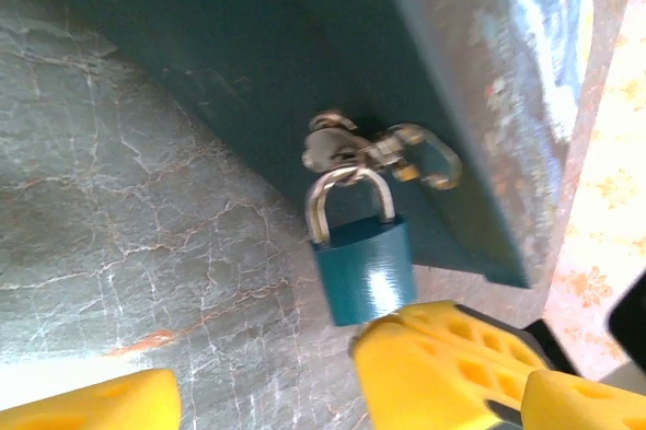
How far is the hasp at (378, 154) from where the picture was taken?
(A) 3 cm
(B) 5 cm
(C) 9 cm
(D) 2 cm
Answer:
(C) 9 cm
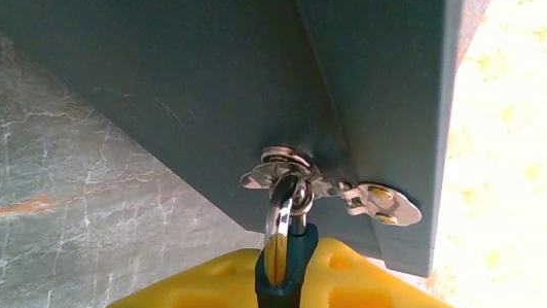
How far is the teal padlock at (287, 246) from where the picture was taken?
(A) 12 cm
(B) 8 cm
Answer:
(B) 8 cm
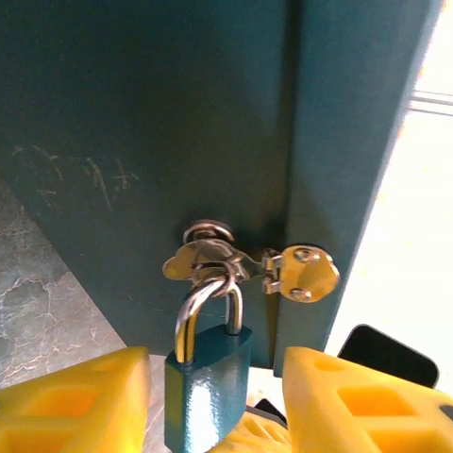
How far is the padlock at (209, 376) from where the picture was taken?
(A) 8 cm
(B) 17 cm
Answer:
(A) 8 cm
